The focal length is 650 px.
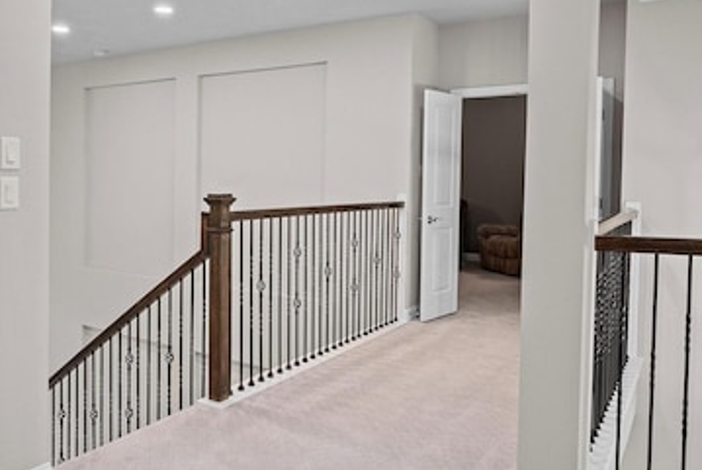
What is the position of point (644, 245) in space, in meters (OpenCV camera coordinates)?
(1.04, 0.03, 2.51)

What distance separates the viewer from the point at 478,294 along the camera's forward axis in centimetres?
721

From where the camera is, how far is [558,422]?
8.29ft

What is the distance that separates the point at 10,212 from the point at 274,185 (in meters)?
4.37

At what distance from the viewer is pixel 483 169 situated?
10.9 meters

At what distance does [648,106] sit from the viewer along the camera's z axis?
496 centimetres

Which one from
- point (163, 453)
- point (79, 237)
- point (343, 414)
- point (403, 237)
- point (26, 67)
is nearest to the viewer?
point (26, 67)

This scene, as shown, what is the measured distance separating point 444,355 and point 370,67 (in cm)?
257

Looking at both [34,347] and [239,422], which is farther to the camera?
[239,422]

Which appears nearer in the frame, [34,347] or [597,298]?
[34,347]

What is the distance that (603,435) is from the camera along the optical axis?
129 inches

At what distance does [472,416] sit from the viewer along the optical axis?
3535 millimetres

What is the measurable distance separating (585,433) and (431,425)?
947mm

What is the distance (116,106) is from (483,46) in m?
4.35

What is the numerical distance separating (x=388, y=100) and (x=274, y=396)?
2.98 meters

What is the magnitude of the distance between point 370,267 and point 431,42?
2113mm

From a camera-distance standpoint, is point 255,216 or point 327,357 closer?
point 255,216

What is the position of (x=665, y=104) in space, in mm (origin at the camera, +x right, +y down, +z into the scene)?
(2216, -942, 4910)

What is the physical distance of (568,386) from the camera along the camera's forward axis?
250cm

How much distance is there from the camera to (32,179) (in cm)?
226

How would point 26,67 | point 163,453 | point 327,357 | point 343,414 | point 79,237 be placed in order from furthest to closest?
1. point 79,237
2. point 327,357
3. point 343,414
4. point 163,453
5. point 26,67

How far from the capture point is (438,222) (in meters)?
5.84

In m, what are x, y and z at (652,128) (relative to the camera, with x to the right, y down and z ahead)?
(2.15, -0.79, 4.97)
